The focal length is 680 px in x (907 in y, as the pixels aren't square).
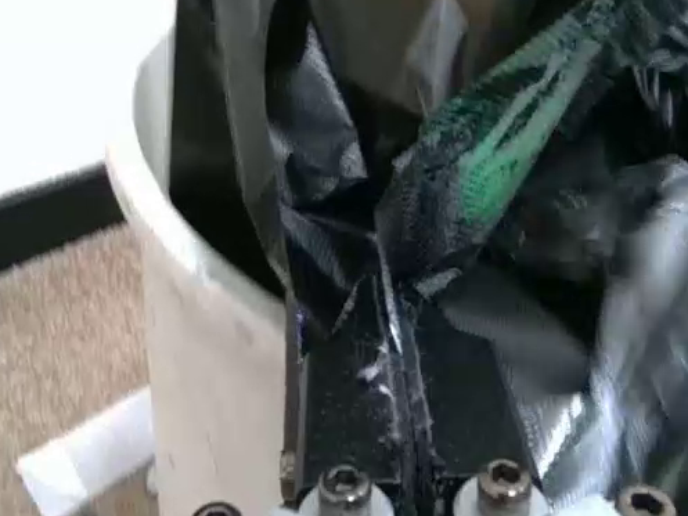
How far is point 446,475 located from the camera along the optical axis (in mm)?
109

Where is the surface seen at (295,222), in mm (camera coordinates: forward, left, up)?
(154, 11, 6)

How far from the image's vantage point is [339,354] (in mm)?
135

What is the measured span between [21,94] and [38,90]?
13mm

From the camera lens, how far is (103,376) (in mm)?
504

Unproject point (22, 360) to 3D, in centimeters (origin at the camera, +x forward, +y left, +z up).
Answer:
(49.8, 23.9, -5.7)

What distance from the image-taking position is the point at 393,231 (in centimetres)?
15.3

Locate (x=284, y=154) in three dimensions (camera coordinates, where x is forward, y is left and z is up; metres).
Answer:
(0.156, 0.014, 0.018)

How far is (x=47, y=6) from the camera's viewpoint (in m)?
0.514

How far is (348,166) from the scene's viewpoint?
15.6 cm

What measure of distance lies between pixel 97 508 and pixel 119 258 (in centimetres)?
20.8

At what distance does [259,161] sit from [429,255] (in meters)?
0.043

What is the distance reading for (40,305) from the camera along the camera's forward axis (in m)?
0.538

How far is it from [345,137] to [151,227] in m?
0.070

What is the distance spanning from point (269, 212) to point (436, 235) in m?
0.039

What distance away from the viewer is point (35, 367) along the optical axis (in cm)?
49.7

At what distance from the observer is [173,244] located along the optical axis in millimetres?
195
